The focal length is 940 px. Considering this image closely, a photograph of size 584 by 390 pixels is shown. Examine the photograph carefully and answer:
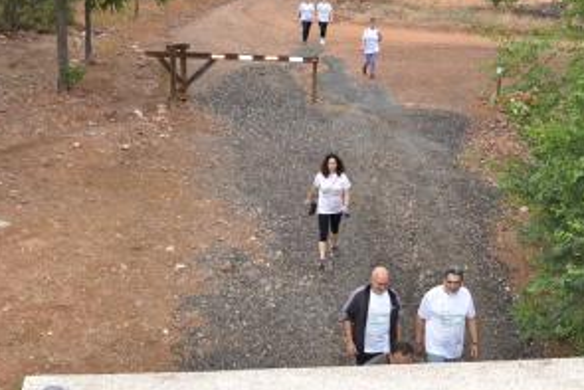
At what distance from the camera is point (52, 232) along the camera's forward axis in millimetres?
11480

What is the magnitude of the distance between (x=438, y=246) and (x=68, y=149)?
6347 millimetres

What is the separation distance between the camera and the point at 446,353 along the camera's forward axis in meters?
7.04

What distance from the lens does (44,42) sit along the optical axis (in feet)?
80.5

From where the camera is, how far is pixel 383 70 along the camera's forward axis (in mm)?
23239

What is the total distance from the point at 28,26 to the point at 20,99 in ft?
27.9

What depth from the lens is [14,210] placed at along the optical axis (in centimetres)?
1211

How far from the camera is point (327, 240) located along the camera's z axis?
11.2 meters

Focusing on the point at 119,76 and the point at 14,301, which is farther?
the point at 119,76

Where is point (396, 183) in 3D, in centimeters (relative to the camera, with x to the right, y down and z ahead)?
(160, -18, 1434)

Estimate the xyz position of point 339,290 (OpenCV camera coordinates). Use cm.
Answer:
(52, 104, 1031)

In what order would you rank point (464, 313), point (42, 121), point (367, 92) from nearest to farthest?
point (464, 313), point (42, 121), point (367, 92)

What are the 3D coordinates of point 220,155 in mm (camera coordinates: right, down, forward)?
(-1157, -643, 15470)

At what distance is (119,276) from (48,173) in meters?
3.82

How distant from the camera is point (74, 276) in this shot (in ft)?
34.0

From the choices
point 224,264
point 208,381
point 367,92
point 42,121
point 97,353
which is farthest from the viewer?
point 367,92

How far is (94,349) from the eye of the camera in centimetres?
889

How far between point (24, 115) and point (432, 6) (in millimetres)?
21019

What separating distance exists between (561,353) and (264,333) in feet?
9.55

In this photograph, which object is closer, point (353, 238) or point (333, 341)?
point (333, 341)

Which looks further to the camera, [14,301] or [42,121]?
[42,121]

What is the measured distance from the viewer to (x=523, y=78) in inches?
435

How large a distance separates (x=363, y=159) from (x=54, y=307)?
7.14 meters
